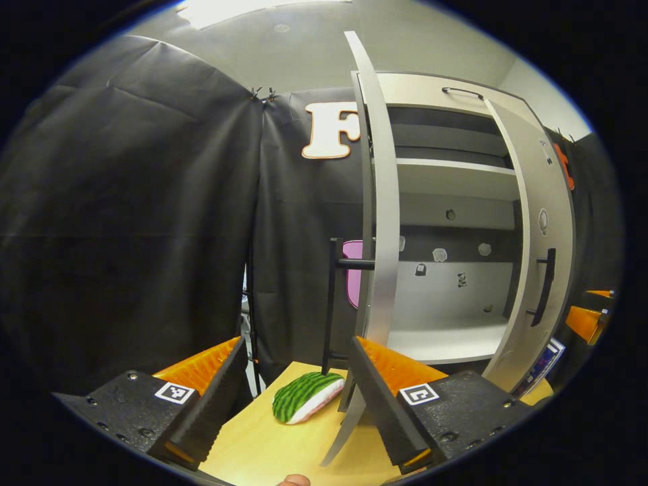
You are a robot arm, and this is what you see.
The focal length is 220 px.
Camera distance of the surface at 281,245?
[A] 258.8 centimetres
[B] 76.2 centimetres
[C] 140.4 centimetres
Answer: [B]
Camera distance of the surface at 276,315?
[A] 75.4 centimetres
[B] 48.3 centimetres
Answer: [A]
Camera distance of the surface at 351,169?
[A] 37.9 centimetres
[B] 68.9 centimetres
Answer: [B]
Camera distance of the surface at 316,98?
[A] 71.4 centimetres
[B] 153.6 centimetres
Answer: [A]
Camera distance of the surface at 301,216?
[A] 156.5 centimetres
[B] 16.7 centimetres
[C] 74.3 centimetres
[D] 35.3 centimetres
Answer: [C]
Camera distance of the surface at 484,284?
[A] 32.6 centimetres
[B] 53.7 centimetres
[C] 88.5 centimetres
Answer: [B]
